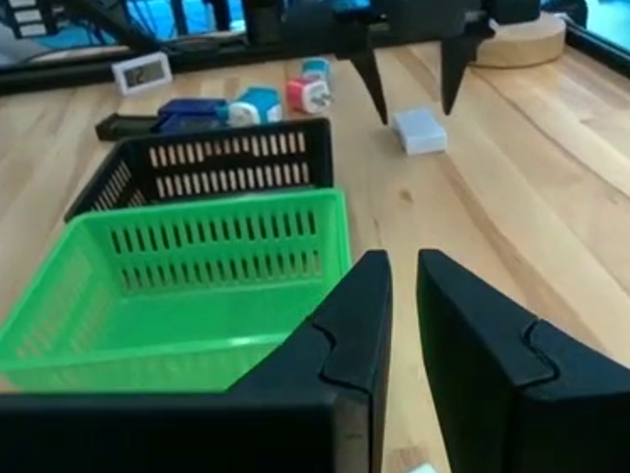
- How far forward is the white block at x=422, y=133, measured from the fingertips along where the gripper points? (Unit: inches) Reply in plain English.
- Looking down the gripper's axis, the fingertips are behind the white block at x=422, y=133 by 14.0 inches.
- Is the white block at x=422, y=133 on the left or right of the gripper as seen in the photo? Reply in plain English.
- To center on the white block at x=422, y=133, the arm must translate right.
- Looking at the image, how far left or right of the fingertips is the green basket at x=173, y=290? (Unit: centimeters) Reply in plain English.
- Measured left/right from the fingertips, the green basket at x=173, y=290 sits 12.2 centimeters left.
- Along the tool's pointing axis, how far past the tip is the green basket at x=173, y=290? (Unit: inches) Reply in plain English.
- Counting only the direction the gripper points, the green basket at x=173, y=290 is ahead of the jaw tips by 7.4 inches.
